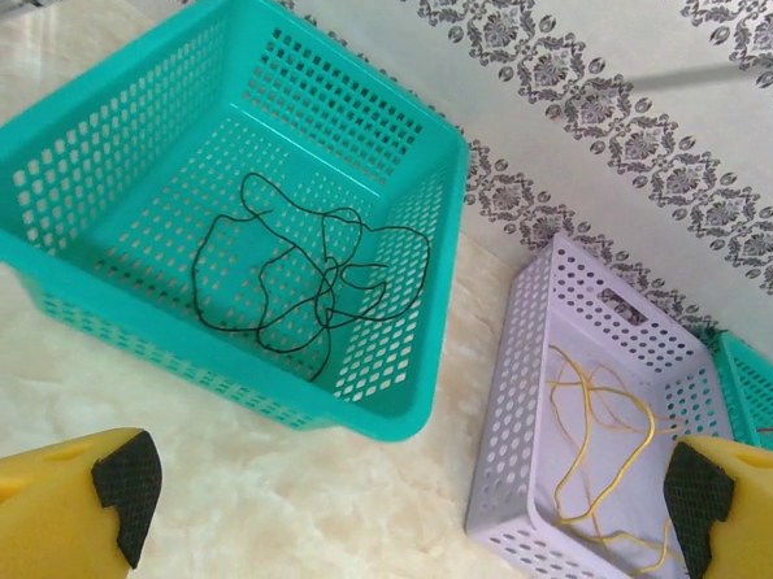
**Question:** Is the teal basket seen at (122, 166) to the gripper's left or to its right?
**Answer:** Left

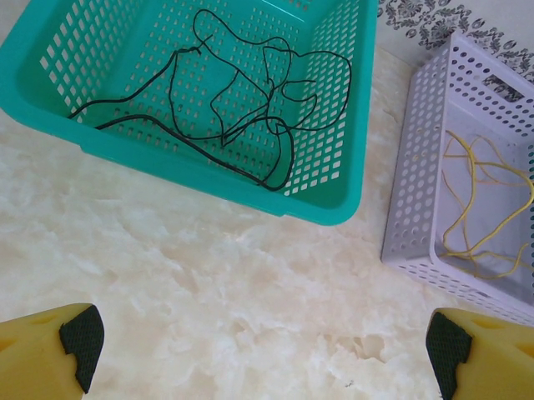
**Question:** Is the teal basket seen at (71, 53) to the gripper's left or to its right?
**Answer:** Left

